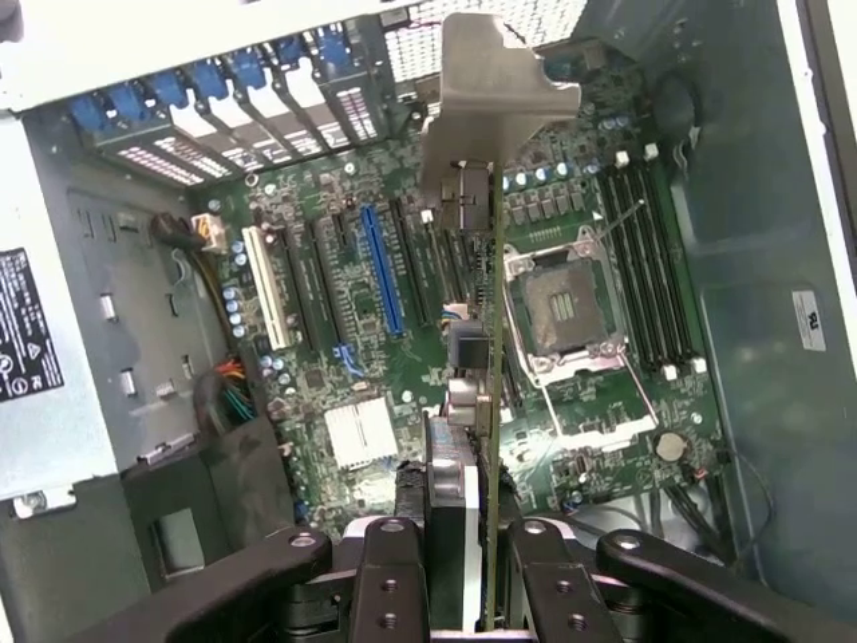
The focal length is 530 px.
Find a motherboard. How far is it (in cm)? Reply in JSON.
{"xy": [346, 280], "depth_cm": 37.2}
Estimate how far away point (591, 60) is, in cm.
33.7
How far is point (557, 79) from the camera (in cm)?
36.0
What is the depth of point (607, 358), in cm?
36.3
